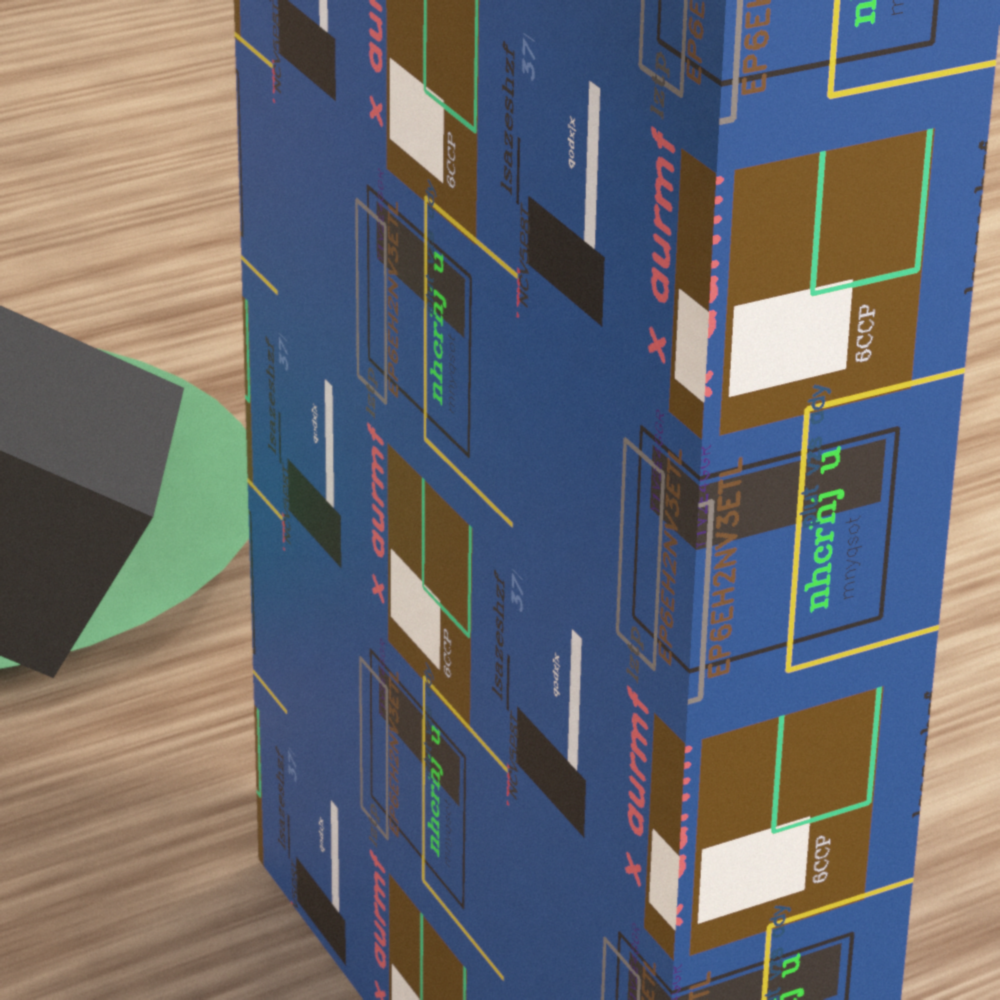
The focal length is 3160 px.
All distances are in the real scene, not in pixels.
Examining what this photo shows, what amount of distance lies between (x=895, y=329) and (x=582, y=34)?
0.072m

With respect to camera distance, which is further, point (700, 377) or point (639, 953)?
point (639, 953)

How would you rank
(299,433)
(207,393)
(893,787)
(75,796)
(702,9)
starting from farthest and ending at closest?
(207,393) → (75,796) → (299,433) → (893,787) → (702,9)

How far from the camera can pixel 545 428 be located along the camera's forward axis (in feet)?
1.882

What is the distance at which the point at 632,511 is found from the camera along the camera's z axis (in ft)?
1.803

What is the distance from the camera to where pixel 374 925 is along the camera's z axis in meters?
0.713

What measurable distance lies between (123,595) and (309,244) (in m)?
0.227

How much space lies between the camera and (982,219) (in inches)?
43.46

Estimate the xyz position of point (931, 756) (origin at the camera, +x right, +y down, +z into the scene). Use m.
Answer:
(0.112, 0.067, 0.820)

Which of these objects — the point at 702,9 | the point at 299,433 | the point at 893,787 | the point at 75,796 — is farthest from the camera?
the point at 75,796

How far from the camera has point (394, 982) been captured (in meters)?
0.709

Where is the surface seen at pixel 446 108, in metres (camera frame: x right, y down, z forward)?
(-0.010, -0.072, 0.581)

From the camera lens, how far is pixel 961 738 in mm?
828

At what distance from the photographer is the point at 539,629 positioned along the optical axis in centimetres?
59.6

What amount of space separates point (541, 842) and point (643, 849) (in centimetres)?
4.5

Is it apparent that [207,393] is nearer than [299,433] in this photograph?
No

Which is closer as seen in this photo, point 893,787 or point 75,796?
point 893,787

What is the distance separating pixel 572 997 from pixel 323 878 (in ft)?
0.422

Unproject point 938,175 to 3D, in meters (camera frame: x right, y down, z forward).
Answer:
(0.072, -0.053, 0.518)

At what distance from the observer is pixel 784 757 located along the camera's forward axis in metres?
0.564

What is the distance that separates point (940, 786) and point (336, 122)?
0.275 m

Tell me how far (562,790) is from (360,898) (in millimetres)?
127

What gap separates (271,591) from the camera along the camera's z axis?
28.53 inches
